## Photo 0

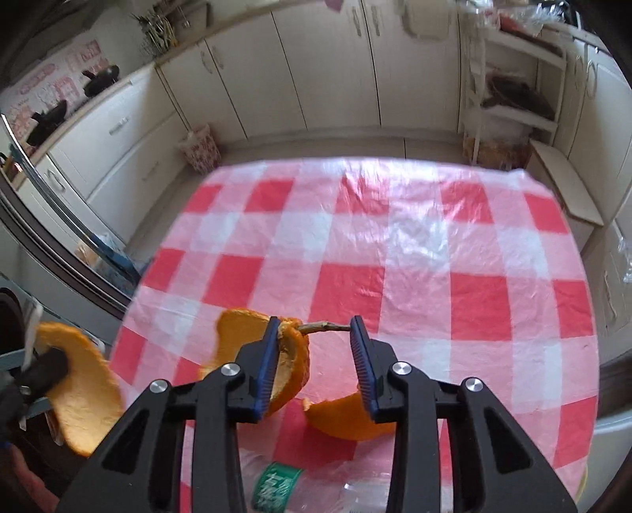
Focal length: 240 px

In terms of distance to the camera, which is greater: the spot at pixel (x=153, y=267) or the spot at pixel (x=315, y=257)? spot at pixel (x=153, y=267)
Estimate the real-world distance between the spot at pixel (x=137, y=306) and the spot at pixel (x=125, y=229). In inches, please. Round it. 39
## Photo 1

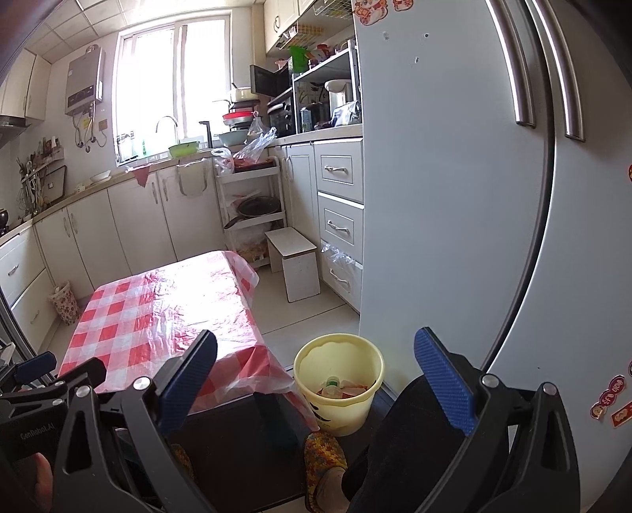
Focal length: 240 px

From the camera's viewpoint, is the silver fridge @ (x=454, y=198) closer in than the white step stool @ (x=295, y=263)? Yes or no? yes
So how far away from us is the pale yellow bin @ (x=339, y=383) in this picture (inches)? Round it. 25
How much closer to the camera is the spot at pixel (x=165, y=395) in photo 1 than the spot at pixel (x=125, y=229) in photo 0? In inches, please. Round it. 33
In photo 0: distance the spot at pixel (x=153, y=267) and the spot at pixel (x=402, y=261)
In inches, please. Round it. 11
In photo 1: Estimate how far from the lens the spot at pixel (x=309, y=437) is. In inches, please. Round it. 21
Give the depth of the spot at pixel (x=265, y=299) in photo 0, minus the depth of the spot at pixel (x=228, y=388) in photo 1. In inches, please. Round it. -5
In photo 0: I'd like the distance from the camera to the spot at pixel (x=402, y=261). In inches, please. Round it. 7
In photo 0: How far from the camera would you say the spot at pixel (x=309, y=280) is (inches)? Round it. 8
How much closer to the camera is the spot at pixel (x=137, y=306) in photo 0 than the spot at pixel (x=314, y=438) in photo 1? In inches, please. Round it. 12
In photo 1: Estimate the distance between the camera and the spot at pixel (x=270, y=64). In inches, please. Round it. 59
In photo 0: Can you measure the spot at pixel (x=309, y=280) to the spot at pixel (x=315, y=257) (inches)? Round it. 1
